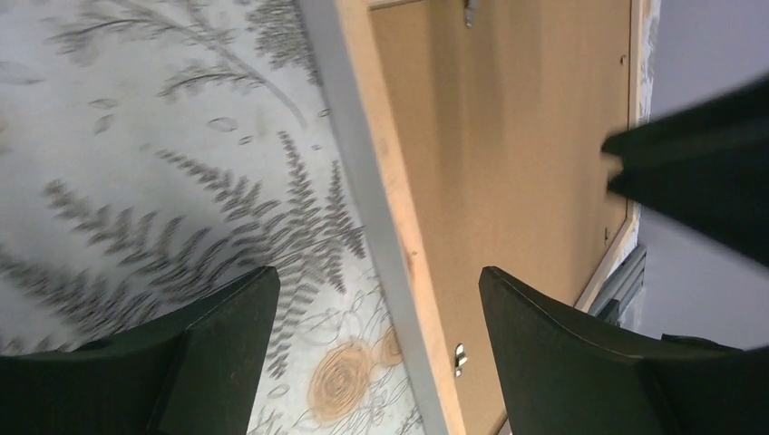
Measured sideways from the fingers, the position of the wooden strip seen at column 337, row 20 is 0.016 metres to the left.
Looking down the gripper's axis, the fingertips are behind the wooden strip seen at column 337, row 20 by 0.070 metres.
